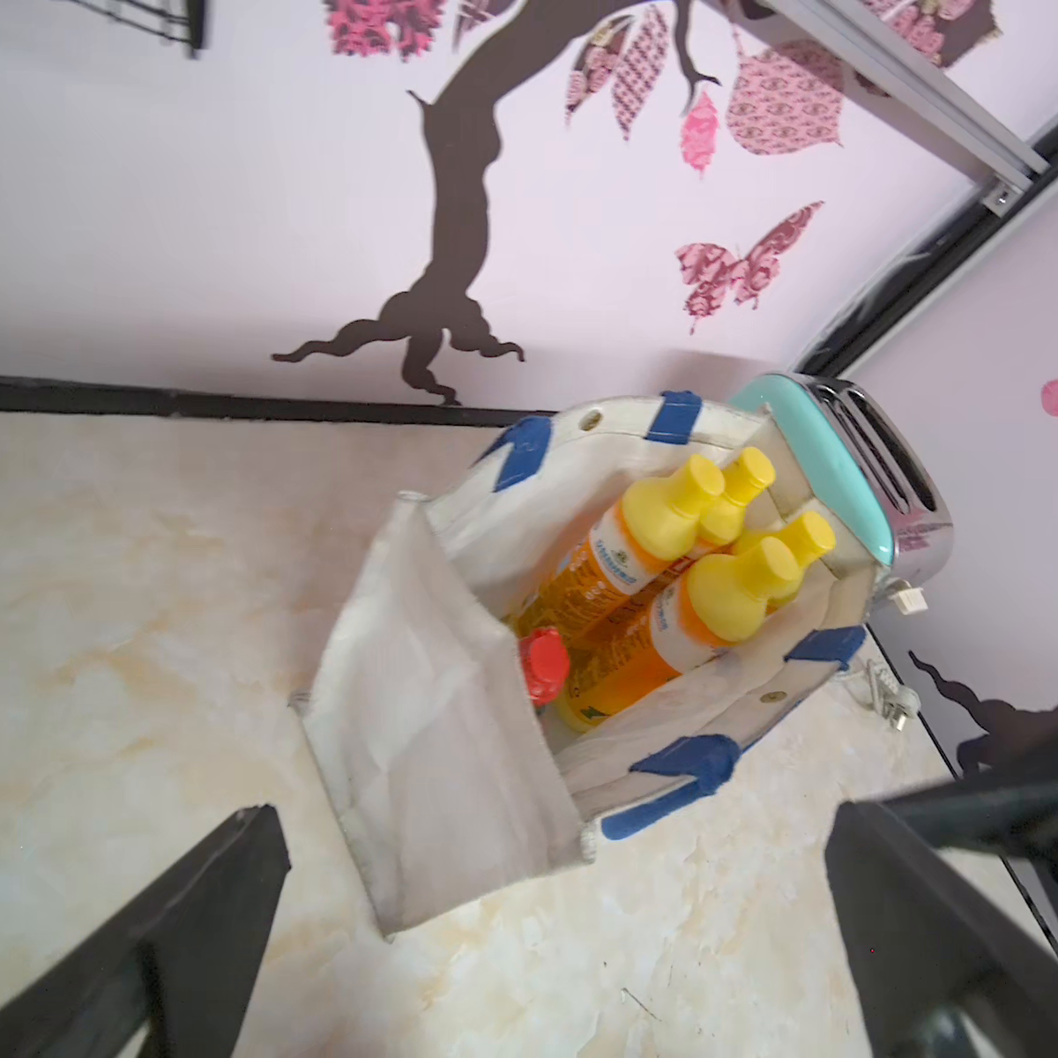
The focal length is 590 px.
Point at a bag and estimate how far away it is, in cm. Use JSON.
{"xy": [465, 813], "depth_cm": 27.0}
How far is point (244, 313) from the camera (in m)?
0.479
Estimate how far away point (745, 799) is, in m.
0.546
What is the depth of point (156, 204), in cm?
39.2
